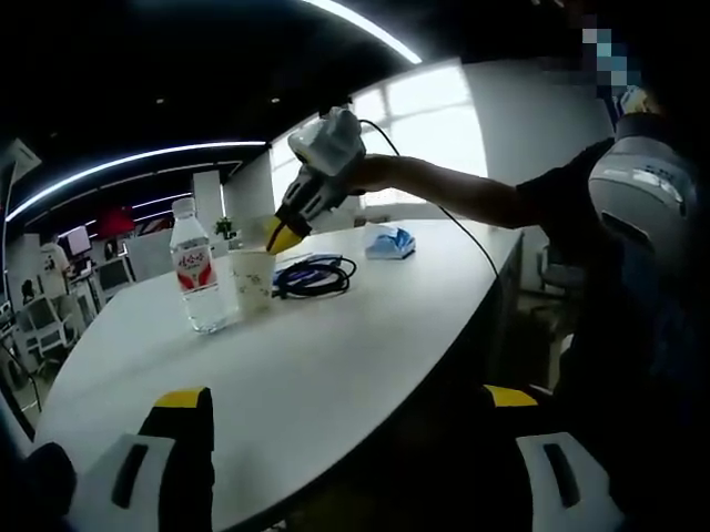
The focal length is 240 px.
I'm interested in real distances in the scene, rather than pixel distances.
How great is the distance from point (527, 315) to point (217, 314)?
2137 millimetres

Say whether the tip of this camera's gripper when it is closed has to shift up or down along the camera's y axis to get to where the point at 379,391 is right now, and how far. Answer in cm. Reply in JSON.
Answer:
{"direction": "down", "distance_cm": 2.8}

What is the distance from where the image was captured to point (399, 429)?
0.461ft

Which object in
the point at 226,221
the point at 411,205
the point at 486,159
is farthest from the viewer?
the point at 226,221

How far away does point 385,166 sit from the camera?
0.938ft

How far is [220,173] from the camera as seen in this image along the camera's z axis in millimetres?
5205

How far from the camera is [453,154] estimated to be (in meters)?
2.091

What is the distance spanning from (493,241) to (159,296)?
1037mm

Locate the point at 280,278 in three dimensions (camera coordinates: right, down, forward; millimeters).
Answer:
(-125, -6, 404)

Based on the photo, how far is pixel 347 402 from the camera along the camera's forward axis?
0.146m

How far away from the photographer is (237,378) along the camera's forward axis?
0.582 ft

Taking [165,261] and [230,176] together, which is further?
[230,176]

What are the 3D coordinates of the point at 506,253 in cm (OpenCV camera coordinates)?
(40.8, -7.5, 51.4)

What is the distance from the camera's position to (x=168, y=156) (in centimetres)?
336.9

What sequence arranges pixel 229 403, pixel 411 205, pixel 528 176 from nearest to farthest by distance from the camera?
pixel 229 403 < pixel 528 176 < pixel 411 205

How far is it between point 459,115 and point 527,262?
1694 mm

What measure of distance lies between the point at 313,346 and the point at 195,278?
16.6 cm

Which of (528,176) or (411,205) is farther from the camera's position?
(411,205)

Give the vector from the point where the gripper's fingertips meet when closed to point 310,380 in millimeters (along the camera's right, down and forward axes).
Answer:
(-30, 28, 49)

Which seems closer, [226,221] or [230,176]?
[226,221]

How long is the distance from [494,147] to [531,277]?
1355 mm

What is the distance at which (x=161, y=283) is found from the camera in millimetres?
655

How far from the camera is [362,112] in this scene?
2.697 metres

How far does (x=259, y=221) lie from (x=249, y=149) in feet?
11.211

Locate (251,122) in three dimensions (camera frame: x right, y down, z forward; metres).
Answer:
(-1.855, -2.986, 3.361)

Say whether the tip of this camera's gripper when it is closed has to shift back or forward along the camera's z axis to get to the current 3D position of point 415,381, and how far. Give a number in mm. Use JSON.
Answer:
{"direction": "forward", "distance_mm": 34}

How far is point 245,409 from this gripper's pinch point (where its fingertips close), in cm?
8.8
